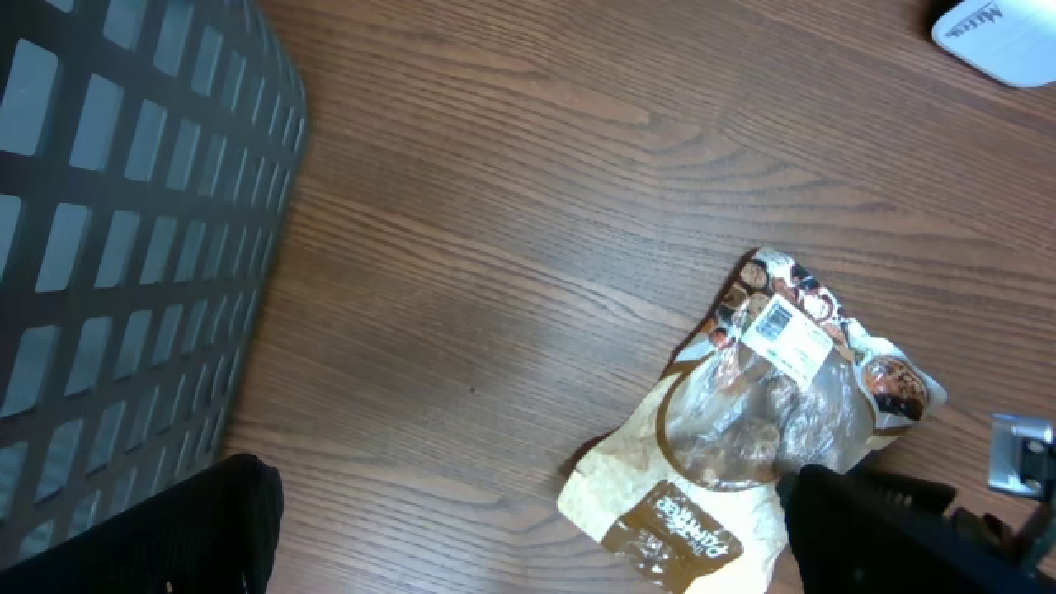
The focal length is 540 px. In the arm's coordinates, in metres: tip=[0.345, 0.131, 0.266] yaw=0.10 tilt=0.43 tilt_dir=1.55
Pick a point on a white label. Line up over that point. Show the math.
White label: pixel (776, 332)
Spot straight below the gripper: (505, 335)
Error right in the picture ≈ 0.176 m
Error up in the picture ≈ 0.005 m
Picture right, in the arm's axes = (cos(yaw), sin(yaw)) = (cos(0.10), sin(0.10)) = (0.995, 0.100)
Picture up, in the arm's axes = (-sin(yaw), cos(yaw)) = (-0.100, 0.995)
Move = error right · picture right + error up · picture up = 0.176 · (0.995, 0.100) + 0.005 · (-0.100, 0.995) = (0.175, 0.023) m
New position = tip + move = (0.345, 0.131) + (0.175, 0.023) = (0.520, 0.154) m
Length of the move = √(0.175² + 0.023²) = 0.177 m
Lined up before the move (within 0.02 m)? 0.177 ≥ 0.02, so no
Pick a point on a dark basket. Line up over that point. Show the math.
Dark basket: pixel (116, 216)
Spot straight below the gripper: (505, 335)
Error right in the picture ≈ -0.131 m
Error up in the picture ≈ 0.056 m
Picture right, in the arm's axes = (cos(yaw), sin(yaw)) = (cos(0.10), sin(0.10)) = (0.995, 0.100)
Picture up, in the arm's axes = (-sin(yaw), cos(yaw)) = (-0.100, 0.995)
Move = error right · picture right + error up · picture up = -0.131 · (0.995, 0.100) + 0.056 · (-0.100, 0.995) = (-0.136, 0.043) m
New position = tip + move = (0.345, 0.131) + (-0.136, 0.043) = (0.209, 0.174) m
Length of the move = √((-0.136)² + 0.043²) = 0.143 m
Lined up before the move (within 0.02 m)? 0.143 ≥ 0.02, so no
